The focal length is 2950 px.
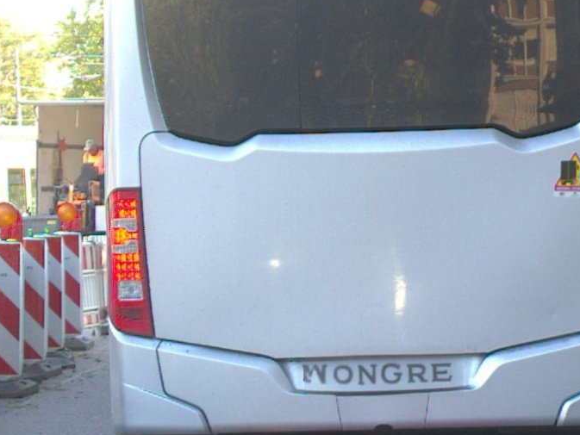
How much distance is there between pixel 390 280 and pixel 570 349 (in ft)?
2.80

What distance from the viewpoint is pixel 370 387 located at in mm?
13064

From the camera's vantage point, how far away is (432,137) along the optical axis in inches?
514

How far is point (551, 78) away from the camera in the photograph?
13071 mm

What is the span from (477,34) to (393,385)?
5.21ft

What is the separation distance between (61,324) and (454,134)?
40.3 feet

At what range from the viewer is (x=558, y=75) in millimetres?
13100

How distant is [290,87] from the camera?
13.1 meters

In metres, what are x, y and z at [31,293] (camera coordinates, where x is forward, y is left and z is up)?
(22.80, 1.99, -0.58)

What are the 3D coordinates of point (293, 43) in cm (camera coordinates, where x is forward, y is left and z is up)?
(1306, -1, 77)

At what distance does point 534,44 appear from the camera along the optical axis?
13.0 metres

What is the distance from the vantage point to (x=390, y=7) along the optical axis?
13056mm

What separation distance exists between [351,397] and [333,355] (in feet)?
0.66

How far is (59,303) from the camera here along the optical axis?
2474 cm

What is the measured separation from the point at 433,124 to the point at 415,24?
45 centimetres

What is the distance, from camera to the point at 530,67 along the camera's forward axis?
13.1 metres

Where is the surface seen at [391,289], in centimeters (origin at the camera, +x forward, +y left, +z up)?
(1310, -45, -32)

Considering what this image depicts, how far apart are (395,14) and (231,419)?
193cm
